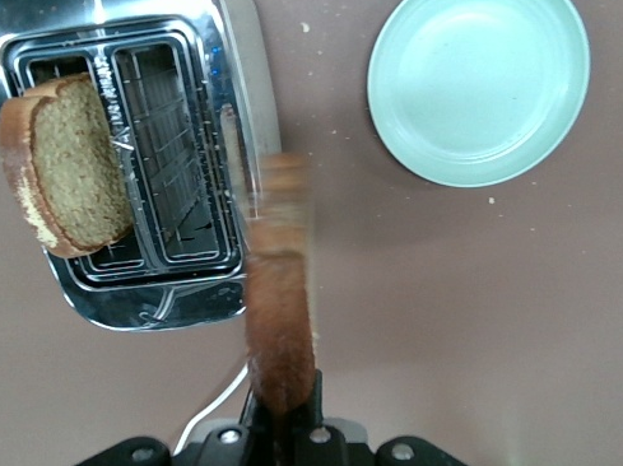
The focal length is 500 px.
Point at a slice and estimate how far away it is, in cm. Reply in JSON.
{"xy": [60, 161], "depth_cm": 28.1}
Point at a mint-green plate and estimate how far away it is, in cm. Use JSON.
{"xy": [482, 59], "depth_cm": 45.5}
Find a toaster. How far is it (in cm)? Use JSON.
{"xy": [164, 33], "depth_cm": 28.1}
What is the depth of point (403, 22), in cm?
43.6
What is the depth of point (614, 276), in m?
0.54
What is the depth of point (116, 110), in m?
0.30
